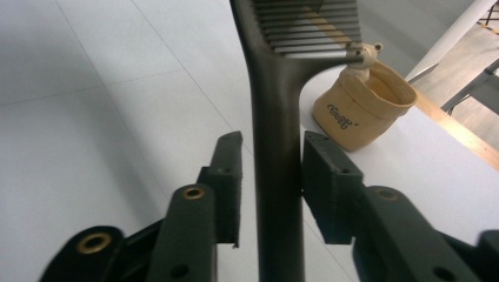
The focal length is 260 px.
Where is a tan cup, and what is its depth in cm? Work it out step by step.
Pixel: (359, 108)
Edge pixels: (338, 79), (388, 129)
Apparent span = √((388 − 338)² + (129 − 79)²) = 71 px
Real span ≈ 7.3 cm
Distance = focal length × real span ÷ apparent span = 260 × 7.3 ÷ 71 = 26.7 cm
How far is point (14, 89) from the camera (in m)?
0.23
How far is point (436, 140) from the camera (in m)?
0.36
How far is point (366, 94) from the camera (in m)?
0.24
